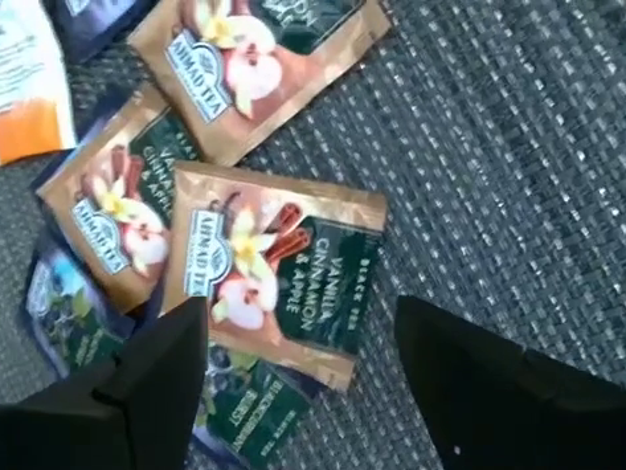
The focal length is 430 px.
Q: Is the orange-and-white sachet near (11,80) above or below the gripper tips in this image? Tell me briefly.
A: The orange-and-white sachet near (11,80) appears above the gripper tips in the image.
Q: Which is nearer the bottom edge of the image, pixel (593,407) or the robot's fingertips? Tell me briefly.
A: Pixel (593,407) is closer to the bottom edge than the robot's fingertips.
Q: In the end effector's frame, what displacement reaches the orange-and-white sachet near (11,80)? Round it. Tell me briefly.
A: That's 13 centimeters left, 6 centimeters up and 12 centimeters forward.
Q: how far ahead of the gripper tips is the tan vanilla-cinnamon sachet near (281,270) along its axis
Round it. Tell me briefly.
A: Around 4 centimeters forward.
